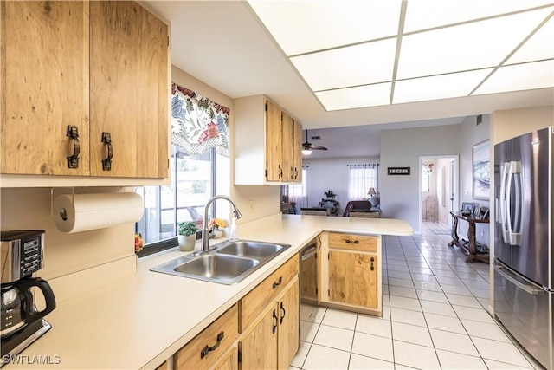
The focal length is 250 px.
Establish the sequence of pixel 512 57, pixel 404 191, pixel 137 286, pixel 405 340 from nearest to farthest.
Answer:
pixel 137 286
pixel 512 57
pixel 405 340
pixel 404 191

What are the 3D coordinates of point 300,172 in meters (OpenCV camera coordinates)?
(0.32, -0.17, 3.27)

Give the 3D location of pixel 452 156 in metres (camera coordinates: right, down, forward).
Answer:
(4.17, -0.68, 5.84)

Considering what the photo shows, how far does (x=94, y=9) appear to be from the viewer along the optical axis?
0.85 metres

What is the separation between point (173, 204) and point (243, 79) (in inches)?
44.1

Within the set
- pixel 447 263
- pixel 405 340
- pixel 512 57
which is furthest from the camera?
pixel 447 263

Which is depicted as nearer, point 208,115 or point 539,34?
point 539,34

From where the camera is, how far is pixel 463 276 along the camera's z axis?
11.2 ft

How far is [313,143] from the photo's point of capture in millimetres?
7426

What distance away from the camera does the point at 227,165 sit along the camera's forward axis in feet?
7.47

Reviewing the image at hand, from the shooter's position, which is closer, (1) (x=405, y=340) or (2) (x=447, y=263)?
(1) (x=405, y=340)

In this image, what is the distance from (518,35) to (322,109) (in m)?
1.53

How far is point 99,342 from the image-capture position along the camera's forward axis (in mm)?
742

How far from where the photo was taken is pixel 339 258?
2494 millimetres

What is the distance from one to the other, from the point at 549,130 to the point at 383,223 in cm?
146

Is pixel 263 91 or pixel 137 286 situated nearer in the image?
pixel 137 286

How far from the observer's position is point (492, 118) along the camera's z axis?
8.23 ft

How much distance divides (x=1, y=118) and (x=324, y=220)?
2.82 metres

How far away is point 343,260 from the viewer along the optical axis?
2.48m

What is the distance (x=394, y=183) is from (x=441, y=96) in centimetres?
450

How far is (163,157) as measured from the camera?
1.14 metres

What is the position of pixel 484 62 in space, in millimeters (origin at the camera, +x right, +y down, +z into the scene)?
(1343, -791, 1592)

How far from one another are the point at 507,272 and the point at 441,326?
0.73m
